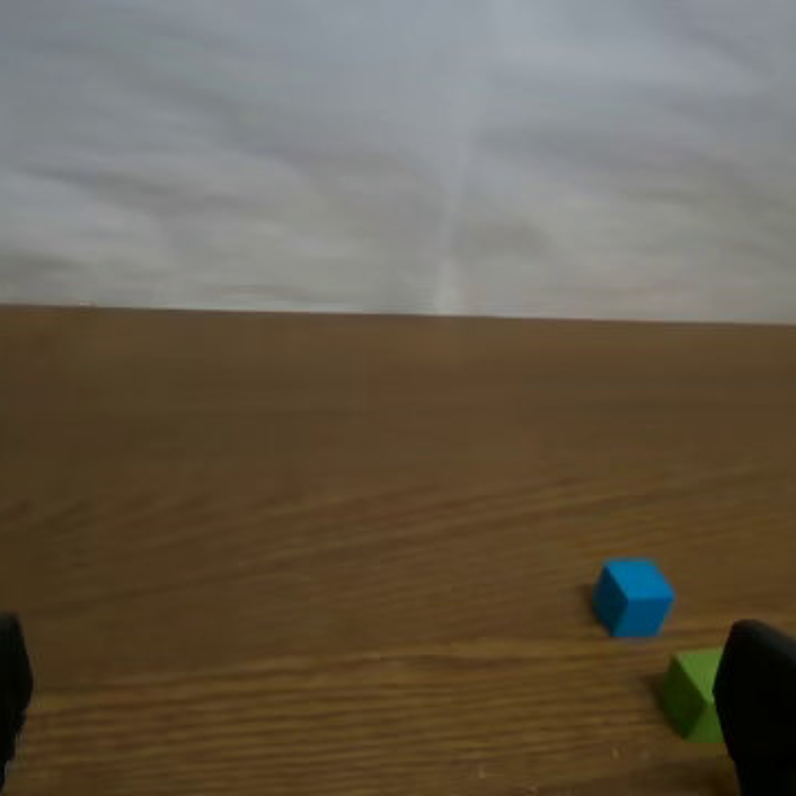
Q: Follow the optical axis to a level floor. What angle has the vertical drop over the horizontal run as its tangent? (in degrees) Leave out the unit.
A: 29
